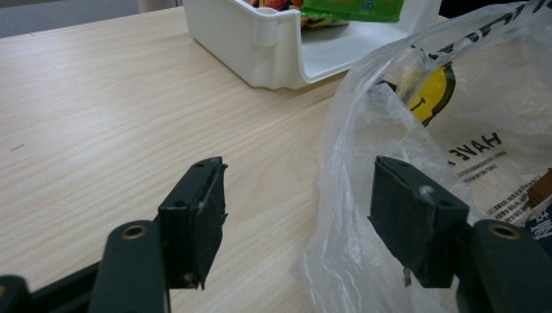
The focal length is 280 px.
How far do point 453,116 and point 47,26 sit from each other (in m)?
1.973

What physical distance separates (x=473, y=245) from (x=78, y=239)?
0.633 ft

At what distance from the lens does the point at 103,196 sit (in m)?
0.187

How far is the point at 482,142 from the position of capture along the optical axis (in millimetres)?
248

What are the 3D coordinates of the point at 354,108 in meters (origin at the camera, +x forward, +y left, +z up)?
(0.128, -0.035, 0.022)

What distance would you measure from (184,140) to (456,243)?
0.666ft

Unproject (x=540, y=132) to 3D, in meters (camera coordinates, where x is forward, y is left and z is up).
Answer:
(0.230, -0.217, 0.020)

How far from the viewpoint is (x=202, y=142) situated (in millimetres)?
230

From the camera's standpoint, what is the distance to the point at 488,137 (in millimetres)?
247

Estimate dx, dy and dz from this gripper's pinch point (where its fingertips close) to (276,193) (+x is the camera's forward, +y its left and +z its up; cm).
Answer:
(8.8, 0.9, -1.9)

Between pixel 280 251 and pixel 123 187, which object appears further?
pixel 123 187

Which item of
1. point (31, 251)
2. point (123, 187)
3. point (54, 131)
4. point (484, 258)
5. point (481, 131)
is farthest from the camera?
point (481, 131)

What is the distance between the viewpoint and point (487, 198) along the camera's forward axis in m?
0.210

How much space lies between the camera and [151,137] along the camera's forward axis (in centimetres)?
22.9

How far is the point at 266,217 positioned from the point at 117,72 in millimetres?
226

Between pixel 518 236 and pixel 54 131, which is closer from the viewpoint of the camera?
pixel 518 236

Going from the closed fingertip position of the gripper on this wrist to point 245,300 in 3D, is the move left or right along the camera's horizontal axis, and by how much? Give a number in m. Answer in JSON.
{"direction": "left", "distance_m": 0.026}

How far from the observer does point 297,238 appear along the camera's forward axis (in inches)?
7.05

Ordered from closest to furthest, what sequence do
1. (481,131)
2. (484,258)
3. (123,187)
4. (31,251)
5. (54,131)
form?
1. (484,258)
2. (31,251)
3. (123,187)
4. (54,131)
5. (481,131)

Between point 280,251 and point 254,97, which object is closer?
point 280,251

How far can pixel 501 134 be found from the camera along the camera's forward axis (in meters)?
0.243

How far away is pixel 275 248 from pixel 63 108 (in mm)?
220

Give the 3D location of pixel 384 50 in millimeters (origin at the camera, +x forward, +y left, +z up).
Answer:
(180, -69, 68)

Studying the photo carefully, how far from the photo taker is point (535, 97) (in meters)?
0.220

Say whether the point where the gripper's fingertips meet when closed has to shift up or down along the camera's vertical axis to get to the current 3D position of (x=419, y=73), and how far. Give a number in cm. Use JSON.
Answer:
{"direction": "up", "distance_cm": 5.9}

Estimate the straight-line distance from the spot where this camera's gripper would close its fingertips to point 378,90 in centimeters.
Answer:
6.3

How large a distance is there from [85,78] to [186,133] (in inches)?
5.29
